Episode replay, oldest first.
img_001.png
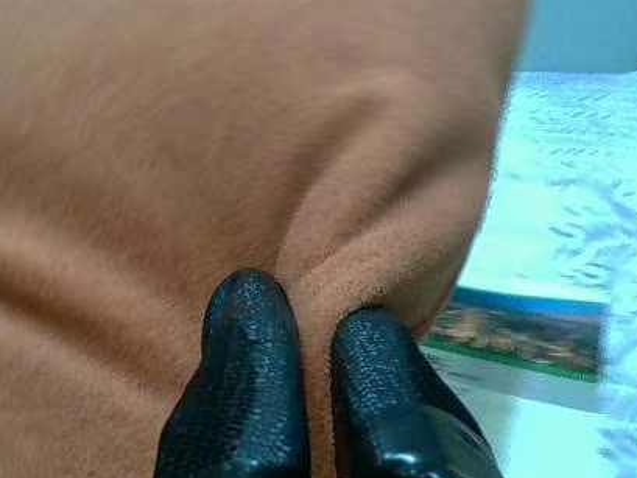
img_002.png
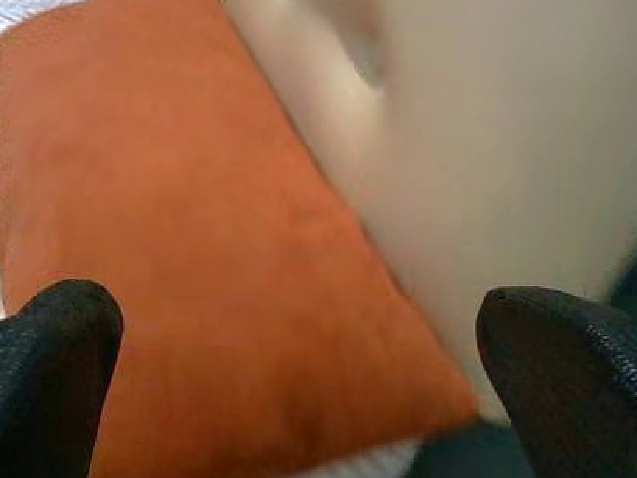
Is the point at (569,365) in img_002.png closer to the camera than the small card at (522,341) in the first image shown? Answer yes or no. Yes
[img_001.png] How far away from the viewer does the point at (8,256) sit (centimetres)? 10.9
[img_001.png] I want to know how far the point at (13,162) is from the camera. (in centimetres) 11.7
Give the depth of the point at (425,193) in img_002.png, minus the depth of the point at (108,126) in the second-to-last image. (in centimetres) 21.6
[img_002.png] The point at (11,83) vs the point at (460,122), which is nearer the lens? point at (460,122)
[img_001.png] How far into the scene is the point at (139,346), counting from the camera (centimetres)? 10.2
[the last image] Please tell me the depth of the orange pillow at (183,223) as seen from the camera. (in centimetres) 34.7
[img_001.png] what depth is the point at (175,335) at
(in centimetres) 10.3
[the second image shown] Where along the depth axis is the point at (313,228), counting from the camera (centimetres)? 35.4
